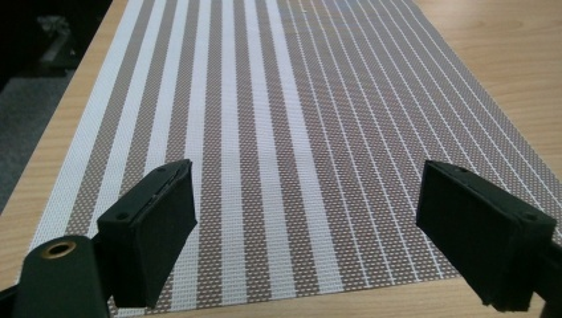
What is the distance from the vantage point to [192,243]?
0.476 ft

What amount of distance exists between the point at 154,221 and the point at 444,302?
136 millimetres

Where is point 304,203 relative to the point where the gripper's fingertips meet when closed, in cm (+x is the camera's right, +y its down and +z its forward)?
(0.3, 1.7, 4.8)

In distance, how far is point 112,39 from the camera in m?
0.25

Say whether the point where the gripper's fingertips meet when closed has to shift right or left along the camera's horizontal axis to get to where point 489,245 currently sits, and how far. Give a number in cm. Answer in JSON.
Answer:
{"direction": "right", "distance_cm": 4.1}

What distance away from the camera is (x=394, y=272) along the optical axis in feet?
0.46

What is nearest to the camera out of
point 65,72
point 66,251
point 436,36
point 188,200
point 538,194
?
point 66,251

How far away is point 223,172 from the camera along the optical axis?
17.1 cm

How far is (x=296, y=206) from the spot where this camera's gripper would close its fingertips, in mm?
50

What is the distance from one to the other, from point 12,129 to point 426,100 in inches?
51.91

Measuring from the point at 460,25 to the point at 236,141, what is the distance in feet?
0.87

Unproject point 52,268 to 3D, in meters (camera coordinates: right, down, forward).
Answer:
(-0.044, 0.021, 0.055)

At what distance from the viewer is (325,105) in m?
0.21

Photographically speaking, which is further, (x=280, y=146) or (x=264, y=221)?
(x=280, y=146)

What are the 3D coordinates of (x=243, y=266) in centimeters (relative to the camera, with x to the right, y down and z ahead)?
(-1.8, 5.2, 13.9)

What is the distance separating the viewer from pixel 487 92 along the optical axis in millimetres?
228

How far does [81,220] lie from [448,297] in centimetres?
18.8

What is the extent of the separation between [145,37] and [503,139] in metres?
0.29

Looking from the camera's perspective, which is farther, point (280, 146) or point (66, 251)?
point (280, 146)

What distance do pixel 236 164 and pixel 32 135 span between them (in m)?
1.17

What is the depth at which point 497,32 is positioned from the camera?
0.28 meters

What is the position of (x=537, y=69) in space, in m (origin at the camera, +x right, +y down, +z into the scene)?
(0.224, -0.078, 0.249)

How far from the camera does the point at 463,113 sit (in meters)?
0.21

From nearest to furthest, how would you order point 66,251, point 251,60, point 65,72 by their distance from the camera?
point 66,251
point 251,60
point 65,72

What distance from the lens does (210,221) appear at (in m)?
0.15

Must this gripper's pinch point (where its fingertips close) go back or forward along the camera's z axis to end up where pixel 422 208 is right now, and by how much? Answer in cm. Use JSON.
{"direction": "back", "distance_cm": 1.7}
